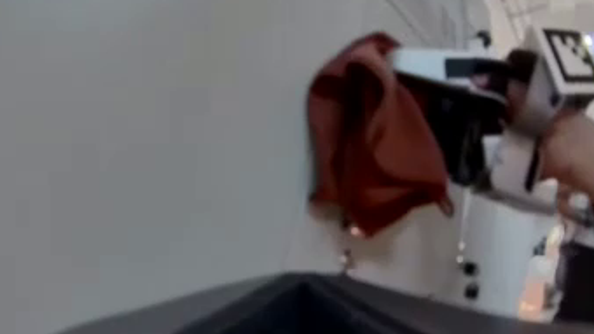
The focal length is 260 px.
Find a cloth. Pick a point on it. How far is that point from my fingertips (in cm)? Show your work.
Where the fingertips would meet: at (315, 265), depth ~ 11.0 cm
Cloth: at (374, 133), depth ~ 15.8 cm
Forward = object depth - fingertip depth = 15.8 - 11.0 = 4.8 cm
Right of the fingertips ~ 3.9 cm
Down from the fingertips ~ -6.0 cm
Straight-line distance = sqrt(forward**2 + right**2 + down**2) = sqrt(4.8**2 + 3.9**2 + (-6.0)**2) = 8.6 cm
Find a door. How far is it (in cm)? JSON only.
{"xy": [84, 100], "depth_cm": 10.1}
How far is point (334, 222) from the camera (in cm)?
19.6
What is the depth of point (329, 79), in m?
0.174
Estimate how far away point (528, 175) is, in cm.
16.2
